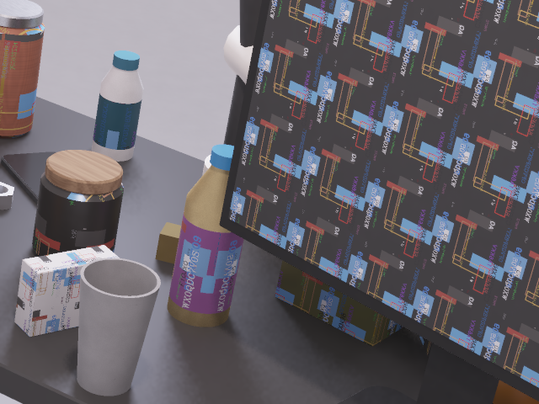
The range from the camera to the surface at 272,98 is 1.23m.
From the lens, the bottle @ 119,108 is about 1.67m away.
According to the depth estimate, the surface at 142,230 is 1.55m from the camera.
